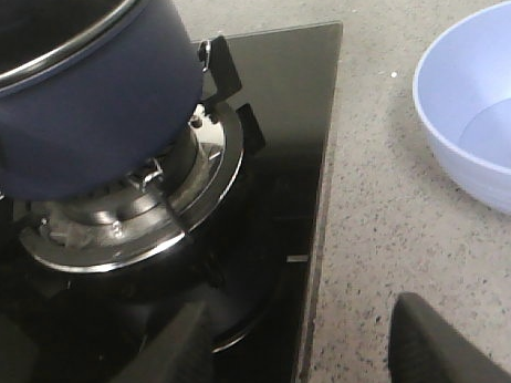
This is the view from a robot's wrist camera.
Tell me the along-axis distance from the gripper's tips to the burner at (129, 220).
24.1 cm from the fingertips.
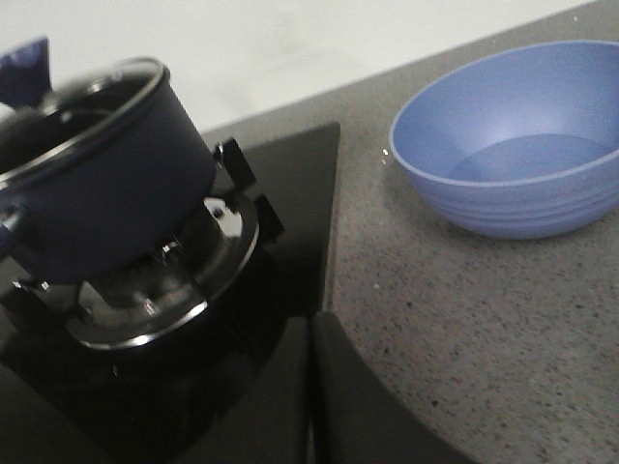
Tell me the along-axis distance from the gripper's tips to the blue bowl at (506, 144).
24.2 cm from the fingertips.
